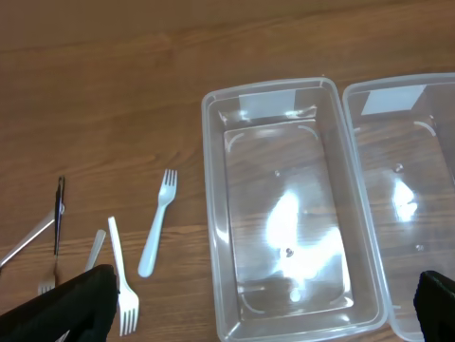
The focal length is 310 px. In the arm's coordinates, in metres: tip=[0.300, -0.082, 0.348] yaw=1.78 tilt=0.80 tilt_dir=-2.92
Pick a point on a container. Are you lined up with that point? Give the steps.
Container: at (365, 196)
Where the gripper would land if it went straight down: (270, 282)
Offset right in the image ≈ 0.114 m
Offset up in the image ≈ 0.098 m
Image right, in the arm's axes = (cos(yaw), sin(yaw)) = (cos(1.78), sin(1.78)) = (-0.208, 0.978)
Image up, in the arm's axes = (-sin(yaw), cos(yaw)) = (-0.978, -0.208)
Move = offset right × image right + offset up × image up = 0.114 × (-0.208, 0.978) + 0.098 × (-0.978, -0.208) = (-0.120, 0.091) m
Goal = tip + move = (0.300, -0.082) + (-0.120, 0.091) = (0.180, 0.009) m
Length of the move = √((-0.120)² + 0.091²) = 0.151 m
Lined up (within 0.02 m)? 0.151 ≥ 0.02, so no
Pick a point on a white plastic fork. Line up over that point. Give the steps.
White plastic fork: at (167, 193)
Where the gripper would land if it went straight down: (270, 282)
Offset right in the image ≈ -0.160 m
Offset up in the image ≈ 0.128 m
Image right, in the arm's axes = (cos(yaw), sin(yaw)) = (cos(1.78), sin(1.78)) = (-0.208, 0.978)
Image up, in the arm's axes = (-sin(yaw), cos(yaw)) = (-0.978, -0.208)
Move = offset right × image right + offset up × image up = -0.160 × (-0.208, 0.978) + 0.128 × (-0.978, -0.208) = (-0.092, -0.183) m
Goal = tip + move = (0.300, -0.082) + (-0.092, -0.183) = (0.208, -0.265) m
Length of the move = √((-0.092)² + (-0.183)²) = 0.205 m
Lined up before moving (within 0.02 m)? 0.205 ≥ 0.02, so no
